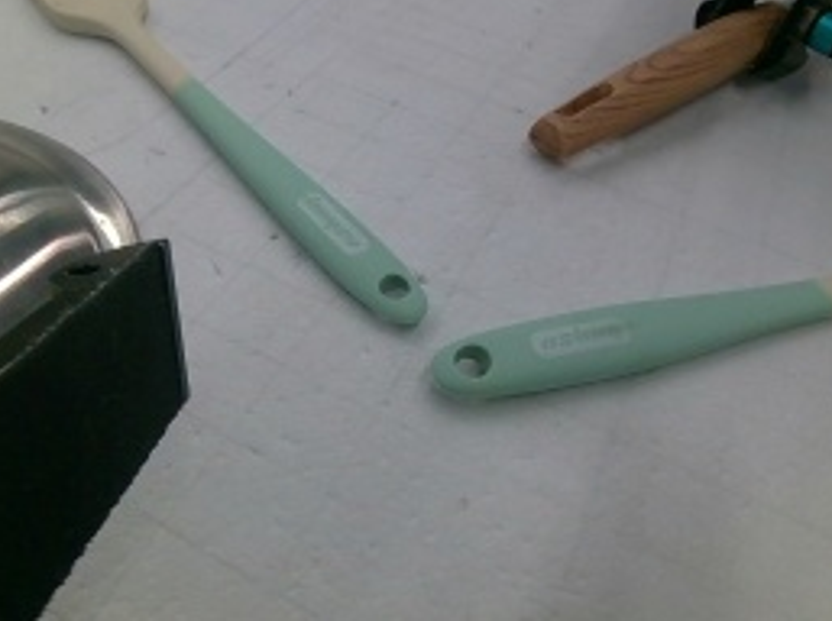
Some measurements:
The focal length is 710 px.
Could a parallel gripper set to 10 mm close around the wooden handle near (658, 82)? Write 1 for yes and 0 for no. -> 0
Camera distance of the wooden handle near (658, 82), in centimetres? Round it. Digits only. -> 23
